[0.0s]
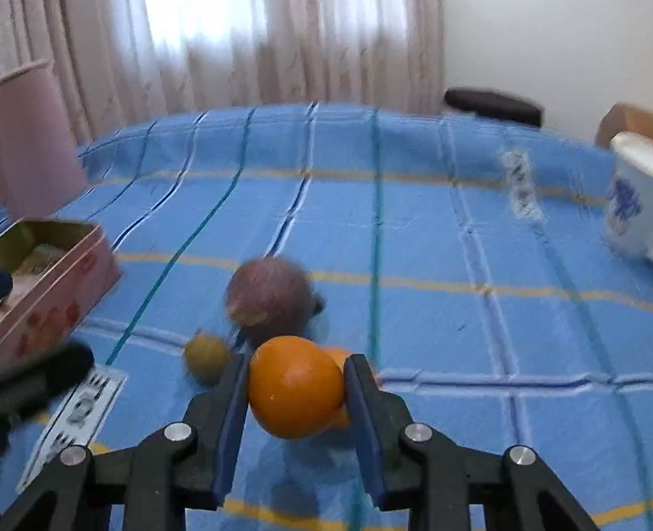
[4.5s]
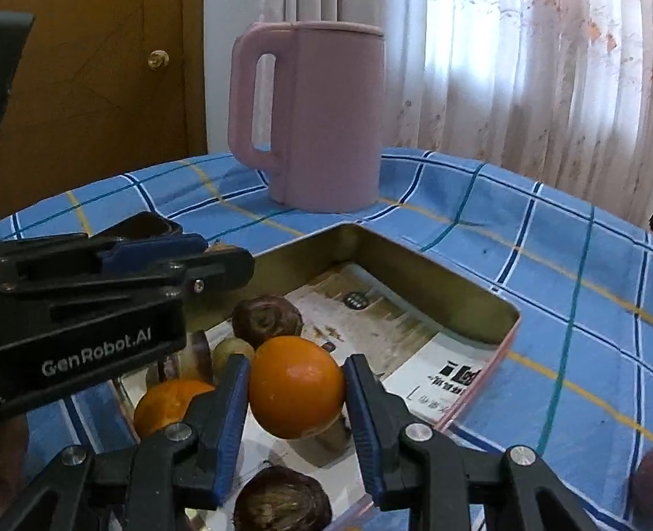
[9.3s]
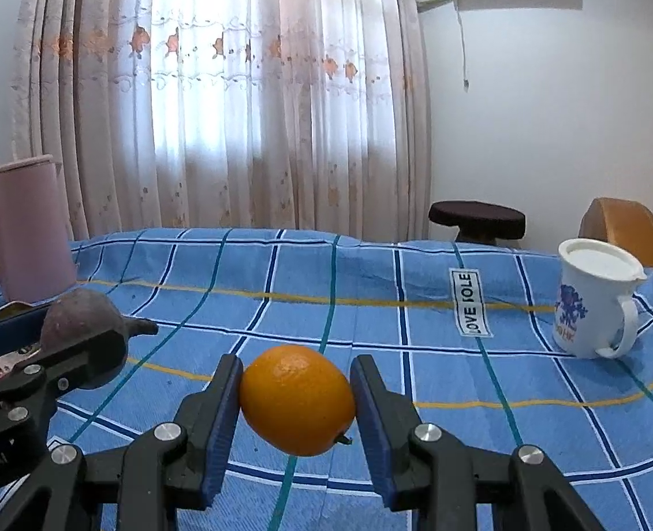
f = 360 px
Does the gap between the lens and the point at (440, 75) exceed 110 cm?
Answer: Yes
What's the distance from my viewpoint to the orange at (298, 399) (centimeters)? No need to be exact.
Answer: 10
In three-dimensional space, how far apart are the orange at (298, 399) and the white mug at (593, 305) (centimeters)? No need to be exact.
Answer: 30
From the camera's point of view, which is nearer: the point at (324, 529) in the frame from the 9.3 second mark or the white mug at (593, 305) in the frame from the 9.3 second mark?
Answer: point at (324, 529) in the frame from the 9.3 second mark
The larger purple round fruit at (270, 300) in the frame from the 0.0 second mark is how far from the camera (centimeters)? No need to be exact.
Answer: 17
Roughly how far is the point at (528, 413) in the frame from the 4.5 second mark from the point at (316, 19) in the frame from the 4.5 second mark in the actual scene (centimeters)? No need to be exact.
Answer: 96
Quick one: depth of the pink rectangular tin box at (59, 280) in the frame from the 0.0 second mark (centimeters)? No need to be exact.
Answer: 19
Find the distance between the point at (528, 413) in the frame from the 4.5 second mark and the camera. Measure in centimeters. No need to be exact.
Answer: 17
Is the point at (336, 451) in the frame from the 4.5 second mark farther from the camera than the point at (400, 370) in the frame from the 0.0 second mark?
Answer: No
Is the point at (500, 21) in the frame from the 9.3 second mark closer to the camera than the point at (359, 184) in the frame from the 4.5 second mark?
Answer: No
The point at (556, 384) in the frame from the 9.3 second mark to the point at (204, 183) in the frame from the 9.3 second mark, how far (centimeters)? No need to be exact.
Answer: 131
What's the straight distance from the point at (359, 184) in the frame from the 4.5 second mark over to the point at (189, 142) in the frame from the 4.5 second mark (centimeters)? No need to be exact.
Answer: 78
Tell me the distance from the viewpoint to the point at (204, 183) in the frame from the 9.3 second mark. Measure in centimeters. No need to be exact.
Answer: 130
